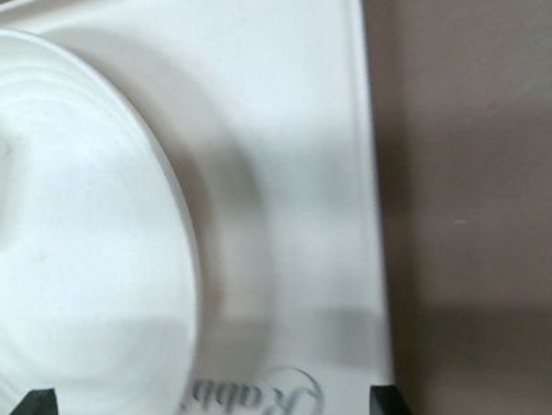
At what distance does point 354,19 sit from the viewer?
6.71 inches

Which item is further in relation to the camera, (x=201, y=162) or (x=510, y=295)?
(x=201, y=162)

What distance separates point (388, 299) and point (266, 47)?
9.8cm

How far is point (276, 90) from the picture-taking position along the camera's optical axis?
18.9 cm

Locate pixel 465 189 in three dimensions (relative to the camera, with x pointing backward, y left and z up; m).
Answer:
(-0.173, -0.060, 0.006)

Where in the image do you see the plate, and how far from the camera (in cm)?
[69,299], 24.8 cm

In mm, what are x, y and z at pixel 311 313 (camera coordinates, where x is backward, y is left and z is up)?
(-198, -13, -39)

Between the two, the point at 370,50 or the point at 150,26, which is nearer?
the point at 370,50

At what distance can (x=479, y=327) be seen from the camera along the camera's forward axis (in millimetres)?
178

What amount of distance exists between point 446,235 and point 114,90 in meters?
0.137

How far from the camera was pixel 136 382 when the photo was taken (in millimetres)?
238

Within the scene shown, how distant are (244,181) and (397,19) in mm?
77

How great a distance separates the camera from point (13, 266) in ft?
0.857

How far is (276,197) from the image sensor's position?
0.643ft

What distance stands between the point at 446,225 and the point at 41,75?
182 millimetres

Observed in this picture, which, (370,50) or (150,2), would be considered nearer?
(370,50)

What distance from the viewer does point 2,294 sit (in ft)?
0.879

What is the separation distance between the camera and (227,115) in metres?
0.198
